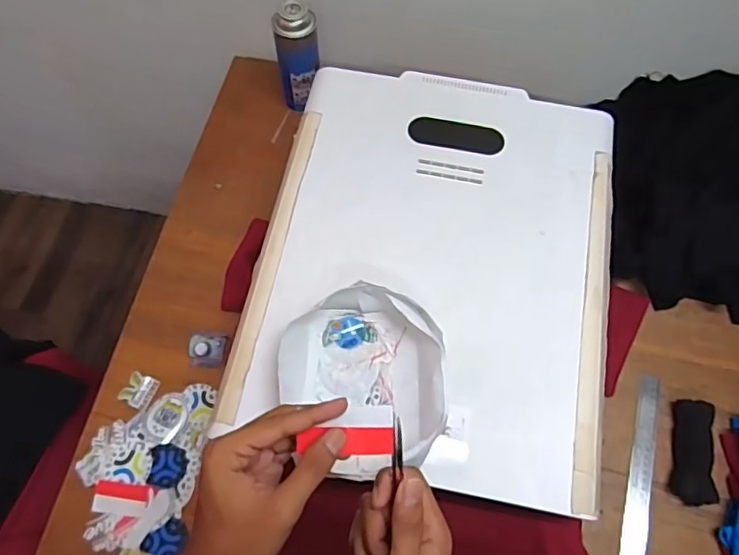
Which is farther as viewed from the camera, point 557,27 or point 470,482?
point 557,27

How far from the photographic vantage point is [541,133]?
27.45 inches

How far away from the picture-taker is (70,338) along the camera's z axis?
1597mm

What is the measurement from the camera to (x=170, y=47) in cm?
173.1

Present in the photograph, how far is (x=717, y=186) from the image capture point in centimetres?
75.1

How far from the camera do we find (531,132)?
69.8 centimetres

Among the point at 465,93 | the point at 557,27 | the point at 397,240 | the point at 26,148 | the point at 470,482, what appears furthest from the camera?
the point at 26,148

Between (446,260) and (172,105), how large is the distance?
1.45 metres

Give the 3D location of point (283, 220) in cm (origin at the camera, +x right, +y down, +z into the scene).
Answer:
(-10.3, -6.9, 64.8)

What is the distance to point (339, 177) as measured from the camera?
2.201 ft

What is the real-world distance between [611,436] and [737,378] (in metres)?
0.20

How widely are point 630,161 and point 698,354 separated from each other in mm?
290

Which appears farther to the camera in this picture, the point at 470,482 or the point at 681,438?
the point at 681,438

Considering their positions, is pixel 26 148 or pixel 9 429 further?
pixel 26 148

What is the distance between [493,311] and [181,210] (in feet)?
1.65

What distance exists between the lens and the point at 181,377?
0.73m

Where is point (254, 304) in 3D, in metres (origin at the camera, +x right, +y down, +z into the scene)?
(-0.129, 0.030, 0.610)

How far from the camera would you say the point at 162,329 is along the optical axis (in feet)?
2.46

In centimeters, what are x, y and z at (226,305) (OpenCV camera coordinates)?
(-20.5, 4.0, 77.7)

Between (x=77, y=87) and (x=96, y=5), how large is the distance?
0.24 m

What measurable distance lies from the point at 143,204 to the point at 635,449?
1.59 meters

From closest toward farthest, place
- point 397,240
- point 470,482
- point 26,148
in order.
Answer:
point 470,482 → point 397,240 → point 26,148

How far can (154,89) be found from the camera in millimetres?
1729
